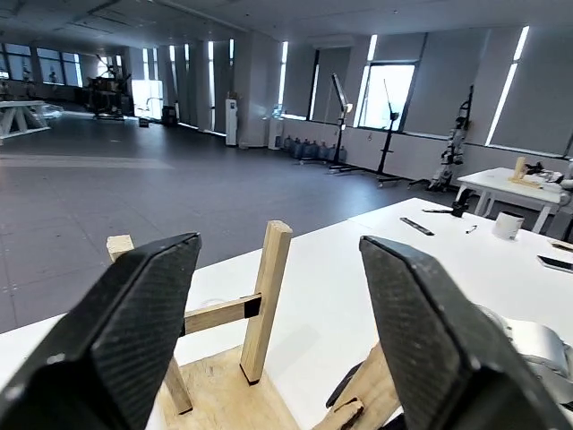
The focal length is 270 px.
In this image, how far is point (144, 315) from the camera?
63 mm

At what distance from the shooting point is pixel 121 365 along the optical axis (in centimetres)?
5.5

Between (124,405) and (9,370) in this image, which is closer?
(124,405)

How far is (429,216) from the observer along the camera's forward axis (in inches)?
47.30

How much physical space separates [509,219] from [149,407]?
133.0 cm

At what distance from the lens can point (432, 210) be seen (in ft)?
4.208

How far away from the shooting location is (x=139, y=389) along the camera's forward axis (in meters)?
0.061

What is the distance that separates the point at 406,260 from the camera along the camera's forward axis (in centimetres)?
7.0

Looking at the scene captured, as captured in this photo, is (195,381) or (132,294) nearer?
(132,294)

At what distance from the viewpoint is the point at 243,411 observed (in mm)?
318

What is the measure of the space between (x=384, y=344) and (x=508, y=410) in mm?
36

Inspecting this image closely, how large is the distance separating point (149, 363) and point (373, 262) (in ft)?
0.226

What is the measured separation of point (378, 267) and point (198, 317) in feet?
0.795

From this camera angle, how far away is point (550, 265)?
0.878m

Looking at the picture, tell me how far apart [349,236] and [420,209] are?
0.621 metres

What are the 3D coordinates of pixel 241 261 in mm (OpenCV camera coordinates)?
(-112, 77, 660)

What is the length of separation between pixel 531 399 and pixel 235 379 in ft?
1.206

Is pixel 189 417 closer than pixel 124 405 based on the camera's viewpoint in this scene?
No

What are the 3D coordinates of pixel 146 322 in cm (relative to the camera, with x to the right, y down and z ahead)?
(-3.3, 2.2, 6.4)

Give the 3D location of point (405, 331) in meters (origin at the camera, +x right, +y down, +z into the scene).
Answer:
(0.029, 0.025, 0.068)

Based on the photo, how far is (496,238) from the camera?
1.076m

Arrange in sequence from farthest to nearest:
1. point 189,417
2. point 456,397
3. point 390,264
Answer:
point 189,417, point 390,264, point 456,397

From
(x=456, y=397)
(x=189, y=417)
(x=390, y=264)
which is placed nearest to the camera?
(x=456, y=397)
